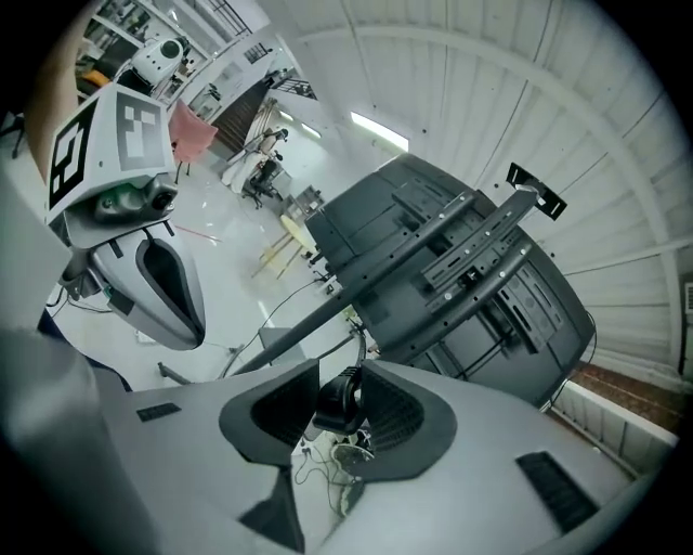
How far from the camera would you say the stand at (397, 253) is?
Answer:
16.7 in
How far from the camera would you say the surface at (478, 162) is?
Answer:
52.7 in
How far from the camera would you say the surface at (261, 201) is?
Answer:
147.9 in
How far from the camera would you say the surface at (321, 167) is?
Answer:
168.0 in
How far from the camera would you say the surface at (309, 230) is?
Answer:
28.9 in
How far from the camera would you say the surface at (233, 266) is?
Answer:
63.4 in
